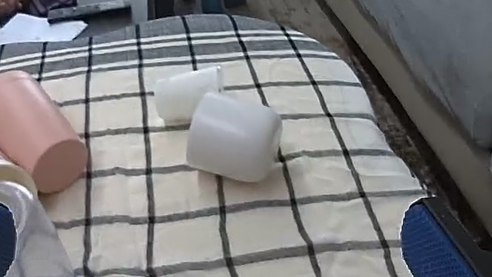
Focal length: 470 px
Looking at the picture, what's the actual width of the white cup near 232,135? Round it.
I'd put it at 7 cm.
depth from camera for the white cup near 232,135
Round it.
About 36 cm.
